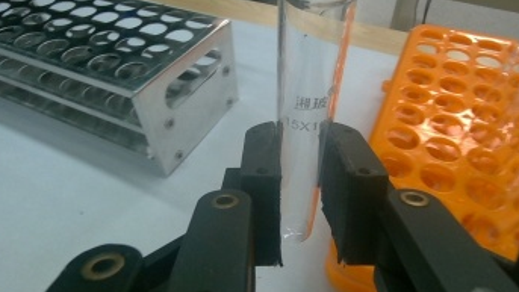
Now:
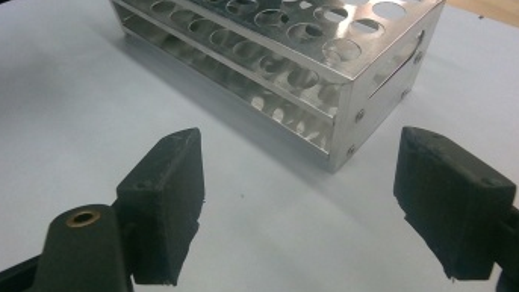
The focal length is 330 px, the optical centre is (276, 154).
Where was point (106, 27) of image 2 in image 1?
out of view
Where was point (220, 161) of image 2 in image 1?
[61, 187]
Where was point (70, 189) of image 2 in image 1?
out of view
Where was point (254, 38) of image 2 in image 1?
[63, 72]
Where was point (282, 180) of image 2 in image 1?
[120, 192]
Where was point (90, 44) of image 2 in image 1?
out of view
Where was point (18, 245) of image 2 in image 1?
out of view
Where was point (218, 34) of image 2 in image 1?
[46, 74]
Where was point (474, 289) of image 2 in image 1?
hidden
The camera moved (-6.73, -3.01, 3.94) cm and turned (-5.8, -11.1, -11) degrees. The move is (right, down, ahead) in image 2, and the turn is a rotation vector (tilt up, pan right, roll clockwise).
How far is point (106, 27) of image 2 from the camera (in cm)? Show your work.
Same point in image 1: out of view, so can't triangulate
Depth by eye ≈ 32.0 cm
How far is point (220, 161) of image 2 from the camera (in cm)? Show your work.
Same point in image 1: (61, 187)
Lens distortion: small
Corrected for the turn = (61, 187) rotated by (5.8, 11.1, 11) degrees = (143, 120)
Disparity in x = 143 - 220 = -77 px
Pixels from centre = 143 - 276 = -133 px
Depth = (focal length * move right - pixels from centre * move ahead) / disparity = (330 * (-6.73) - (-133) * 3.94) / (-77) = (-2220.9 - (-524.02)) / (-77) = -1696.88 / (-77) = 22.0 cm
